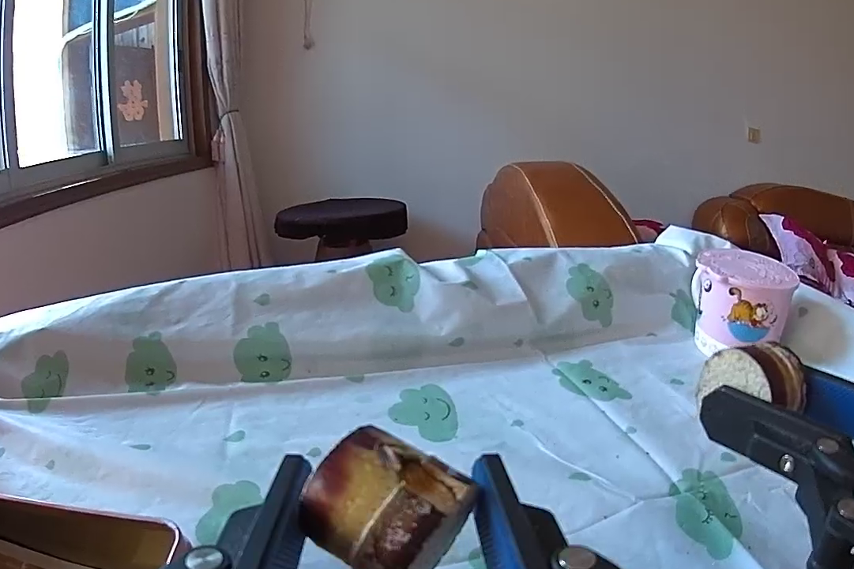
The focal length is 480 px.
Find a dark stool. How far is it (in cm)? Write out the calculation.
Pixel: (345, 224)
Edges: (279, 235), (407, 218)
Size in pixels = √((407 − 279)² + (235 − 218)²) = 129 px
Physical size ≈ 55.5 cm
Depth = focal length × physical size / size in pixels = 480 × 55.5 / 129 = 206.5 cm
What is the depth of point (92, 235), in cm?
135.5
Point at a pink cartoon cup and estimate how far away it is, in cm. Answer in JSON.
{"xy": [740, 288], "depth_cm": 31.5}
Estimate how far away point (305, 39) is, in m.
2.11
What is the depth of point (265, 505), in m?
0.10
